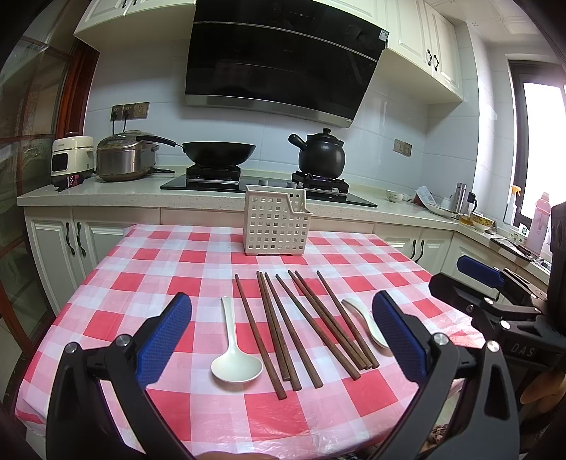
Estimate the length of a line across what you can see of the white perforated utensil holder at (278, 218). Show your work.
Real size ≈ 14.5 cm
Edges: (244, 219), (309, 223)
Size in the image = √((309 - 244)² + (223 - 219)²) = 65 px
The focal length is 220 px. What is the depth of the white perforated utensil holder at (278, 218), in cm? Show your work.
Depth = focal length × real size / size in the image = 220 × 14.5 / 65 = 49.1 cm
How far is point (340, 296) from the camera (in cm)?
37.8
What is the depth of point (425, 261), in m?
0.93
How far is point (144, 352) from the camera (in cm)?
6.2
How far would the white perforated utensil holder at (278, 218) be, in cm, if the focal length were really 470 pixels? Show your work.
Depth = focal length × real size / size in the image = 470 × 14.5 / 65 = 104.8 cm
